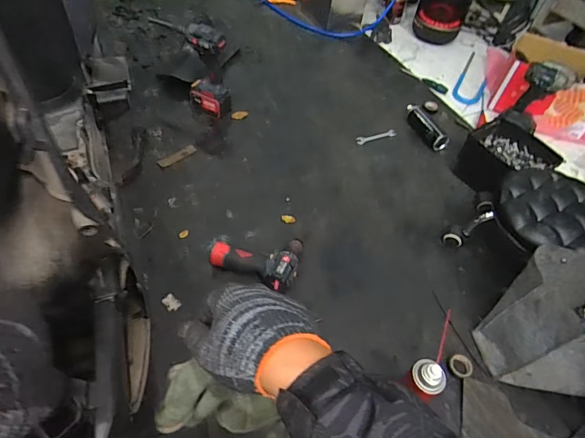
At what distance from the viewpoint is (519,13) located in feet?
5.629

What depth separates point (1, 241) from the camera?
11.99 inches

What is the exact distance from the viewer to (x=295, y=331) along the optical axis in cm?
32.3

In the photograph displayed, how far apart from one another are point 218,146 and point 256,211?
0.813 feet

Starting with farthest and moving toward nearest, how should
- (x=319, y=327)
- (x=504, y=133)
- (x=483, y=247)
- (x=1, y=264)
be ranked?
(x=504, y=133) → (x=483, y=247) → (x=319, y=327) → (x=1, y=264)

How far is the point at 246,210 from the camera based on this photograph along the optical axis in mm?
1059

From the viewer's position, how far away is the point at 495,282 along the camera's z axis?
99.3 cm

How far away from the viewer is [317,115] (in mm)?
1336

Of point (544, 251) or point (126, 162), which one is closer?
point (544, 251)

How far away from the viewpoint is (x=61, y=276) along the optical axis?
31.7 cm

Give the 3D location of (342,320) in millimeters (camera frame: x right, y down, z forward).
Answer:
(110, 220, 895)

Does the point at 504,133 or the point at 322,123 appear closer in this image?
the point at 504,133

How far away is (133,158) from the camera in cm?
111.4

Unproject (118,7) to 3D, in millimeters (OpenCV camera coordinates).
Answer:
(-687, -836, 1592)

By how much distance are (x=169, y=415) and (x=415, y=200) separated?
88.2cm

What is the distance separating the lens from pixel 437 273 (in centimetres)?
102.4

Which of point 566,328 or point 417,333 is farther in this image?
point 417,333

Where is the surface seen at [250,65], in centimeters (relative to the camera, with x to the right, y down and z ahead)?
(-14.9, -54.3, 143.3)

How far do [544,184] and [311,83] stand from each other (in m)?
0.856

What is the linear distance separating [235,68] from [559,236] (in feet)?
3.645

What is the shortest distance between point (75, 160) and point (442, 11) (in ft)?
4.807

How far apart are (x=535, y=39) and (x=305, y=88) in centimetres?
77.4

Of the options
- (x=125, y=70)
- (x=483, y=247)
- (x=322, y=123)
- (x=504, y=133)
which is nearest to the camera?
(x=125, y=70)
